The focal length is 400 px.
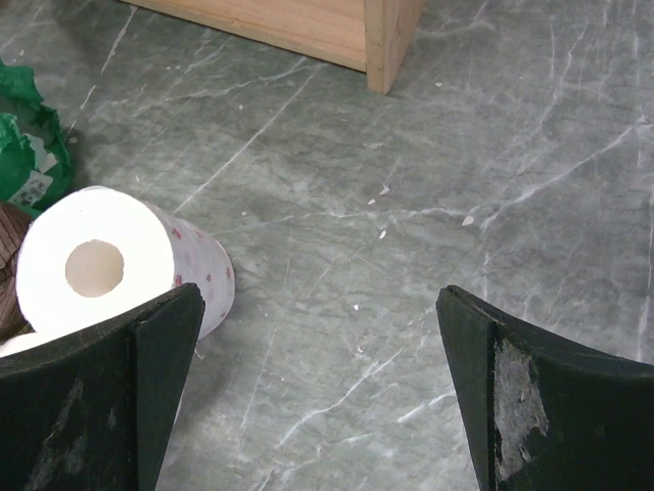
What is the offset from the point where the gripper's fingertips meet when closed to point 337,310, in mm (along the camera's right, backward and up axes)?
(6, -198, -42)

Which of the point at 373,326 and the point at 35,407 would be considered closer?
the point at 35,407

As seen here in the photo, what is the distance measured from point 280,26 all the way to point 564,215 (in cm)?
28.8

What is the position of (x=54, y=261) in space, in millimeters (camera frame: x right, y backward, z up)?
(-182, -259, -12)

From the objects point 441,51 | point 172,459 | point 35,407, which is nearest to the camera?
point 35,407

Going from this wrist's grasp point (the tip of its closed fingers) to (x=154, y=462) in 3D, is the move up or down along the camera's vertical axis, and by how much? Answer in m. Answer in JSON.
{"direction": "down", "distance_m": 0.044}

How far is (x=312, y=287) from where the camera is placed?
0.353 m

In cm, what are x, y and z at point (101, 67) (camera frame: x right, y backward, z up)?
(-24.6, -41.9, 18.5)

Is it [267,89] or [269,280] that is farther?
[267,89]

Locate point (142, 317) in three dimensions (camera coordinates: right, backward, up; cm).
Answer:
(-5.0, -10.4, -2.0)

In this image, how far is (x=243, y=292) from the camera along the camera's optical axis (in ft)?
1.179

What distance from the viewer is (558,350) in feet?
0.278

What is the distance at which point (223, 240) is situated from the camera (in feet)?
1.214

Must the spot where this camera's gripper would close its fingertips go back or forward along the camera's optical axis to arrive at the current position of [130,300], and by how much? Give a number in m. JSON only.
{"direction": "forward", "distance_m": 0.100}

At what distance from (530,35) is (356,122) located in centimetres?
18.5

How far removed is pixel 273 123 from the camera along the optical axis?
0.387m

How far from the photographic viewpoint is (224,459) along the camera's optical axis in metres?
0.335

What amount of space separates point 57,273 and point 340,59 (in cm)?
25.9

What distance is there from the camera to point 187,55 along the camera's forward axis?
1.347 ft

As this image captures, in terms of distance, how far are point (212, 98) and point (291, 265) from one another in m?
0.188

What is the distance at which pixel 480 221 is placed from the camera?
13.74 inches

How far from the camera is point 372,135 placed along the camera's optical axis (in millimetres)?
374

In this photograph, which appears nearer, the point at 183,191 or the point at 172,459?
the point at 172,459

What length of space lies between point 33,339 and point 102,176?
0.188 meters

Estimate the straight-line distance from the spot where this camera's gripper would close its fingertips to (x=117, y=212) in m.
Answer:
0.181

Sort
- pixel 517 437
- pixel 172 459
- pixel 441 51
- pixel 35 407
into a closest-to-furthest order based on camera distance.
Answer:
1. pixel 35 407
2. pixel 517 437
3. pixel 172 459
4. pixel 441 51

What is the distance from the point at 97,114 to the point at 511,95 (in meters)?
0.409
